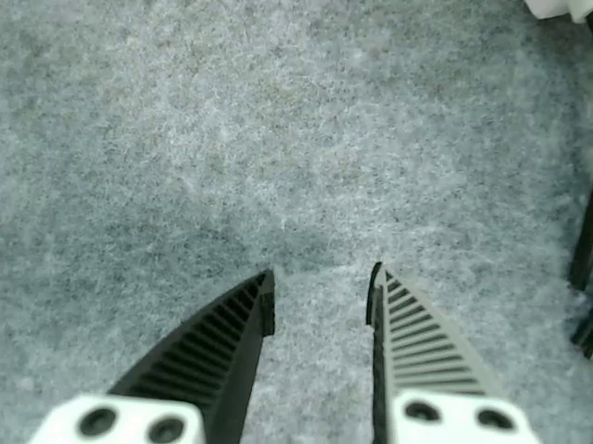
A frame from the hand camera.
1. How far away does the spot at pixel x=570, y=76 sit from the point where this was shot in cm? No need to be exact. Leave out the unit.
15
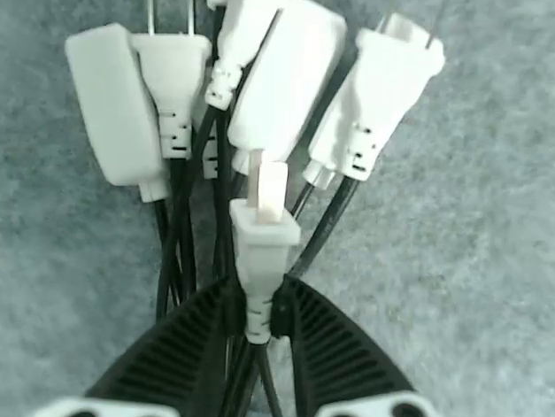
2. How far away does the spot at pixel x=235, y=295 sit from the point where this was shot in cm? No need to be exact. Leave out the unit.
11
